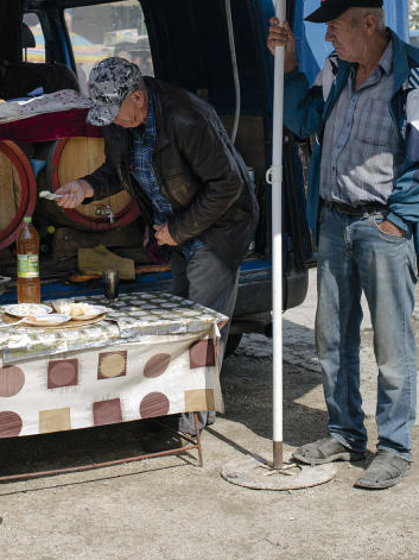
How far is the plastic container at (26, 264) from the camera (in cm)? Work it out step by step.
Endpoints: (27, 215), (28, 303)
Physical span: about 39.7 cm
Apparent span = sqrt((28 - 27)^2 + (303 - 215)^2) = 88 px
Focal length: about 1050 px
Depth = focal length * physical span / apparent span = 1050 * 39.7 / 88 = 473.7 cm
